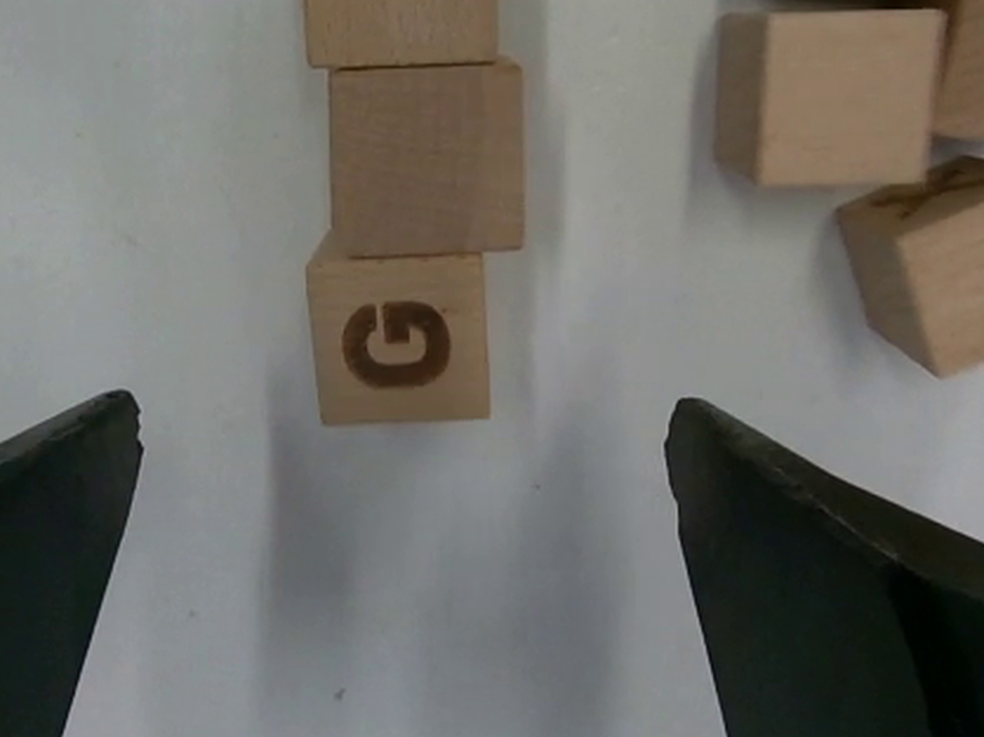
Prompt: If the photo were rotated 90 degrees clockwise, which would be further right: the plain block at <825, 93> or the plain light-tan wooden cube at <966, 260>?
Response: the plain block

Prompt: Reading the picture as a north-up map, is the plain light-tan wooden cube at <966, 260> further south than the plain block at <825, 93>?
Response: yes

